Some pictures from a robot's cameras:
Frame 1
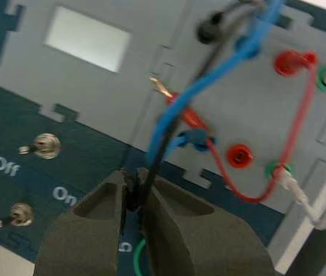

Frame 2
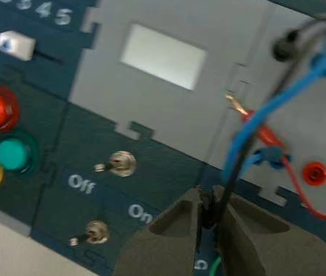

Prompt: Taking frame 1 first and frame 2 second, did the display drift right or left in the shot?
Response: right

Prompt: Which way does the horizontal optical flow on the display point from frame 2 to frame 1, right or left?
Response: left

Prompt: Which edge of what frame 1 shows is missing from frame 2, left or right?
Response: right

